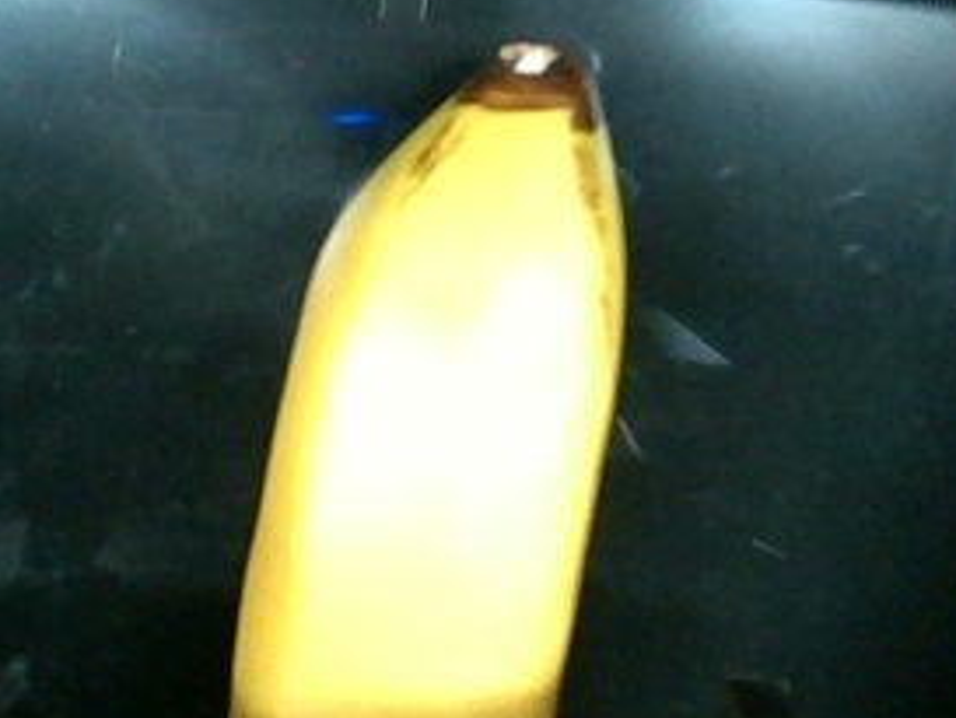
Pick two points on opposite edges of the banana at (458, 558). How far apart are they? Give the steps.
True size ≈ 3.5 cm
Edge pixels: (253, 542), (581, 569)
Size in pixels = √((581 - 253)² + (569 - 542)²) = 329 px
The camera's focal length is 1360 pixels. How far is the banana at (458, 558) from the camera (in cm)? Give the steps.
Depth = focal length · true size / size in pixels = 1360 · 3.5 / 329 = 14.5 cm
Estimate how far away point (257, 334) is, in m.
0.17
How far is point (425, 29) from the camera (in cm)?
16.7
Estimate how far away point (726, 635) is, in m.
0.18
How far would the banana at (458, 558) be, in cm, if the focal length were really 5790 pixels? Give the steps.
Depth = focal length · true size / size in pixels = 5790 · 3.5 / 329 = 61.6 cm
